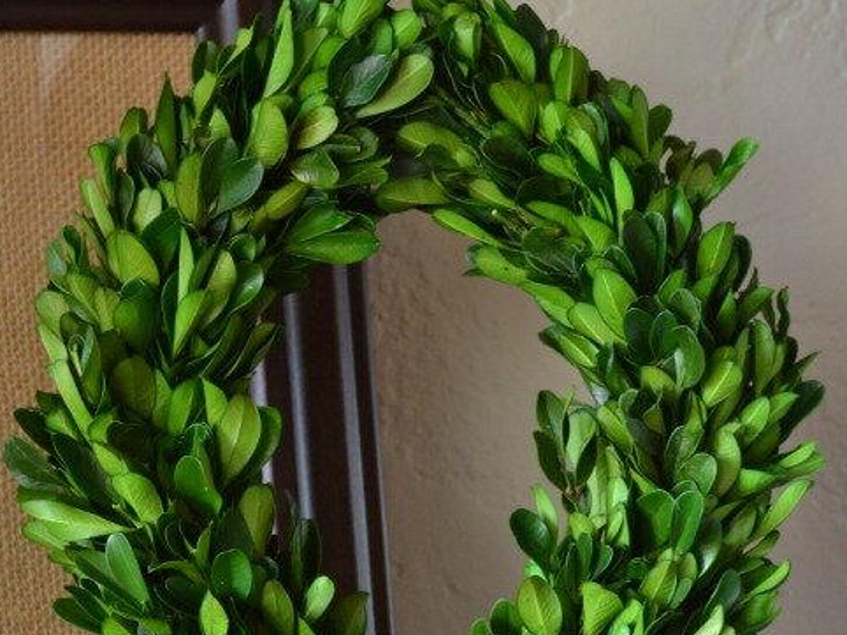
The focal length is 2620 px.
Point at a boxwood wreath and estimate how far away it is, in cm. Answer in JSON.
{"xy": [533, 227], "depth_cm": 87.9}
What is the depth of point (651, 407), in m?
0.84
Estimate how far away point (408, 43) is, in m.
0.85
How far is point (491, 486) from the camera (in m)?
1.03
